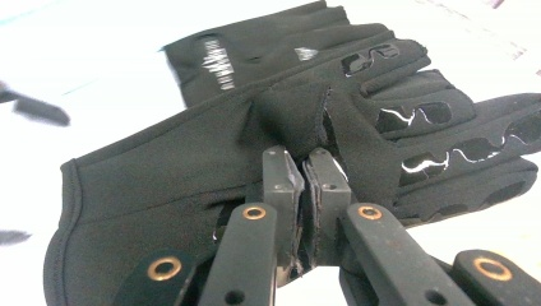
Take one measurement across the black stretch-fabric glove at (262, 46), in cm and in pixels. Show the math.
True size ~ 17.6 cm
Edges: (177, 75), (346, 18)
Size in pixels = sqrt((346 - 177)**2 + (75 - 18)**2) = 178 px
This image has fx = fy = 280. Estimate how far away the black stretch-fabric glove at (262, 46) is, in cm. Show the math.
Distance from the camera = focal length * true size / size in pixels = 280 * 17.6 / 178 = 27.7 cm
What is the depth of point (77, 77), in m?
0.259
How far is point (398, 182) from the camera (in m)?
0.122
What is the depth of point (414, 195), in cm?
12.3
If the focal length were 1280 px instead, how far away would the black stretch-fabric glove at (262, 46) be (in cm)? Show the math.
Distance from the camera = focal length * true size / size in pixels = 1280 * 17.6 / 178 = 126.6 cm
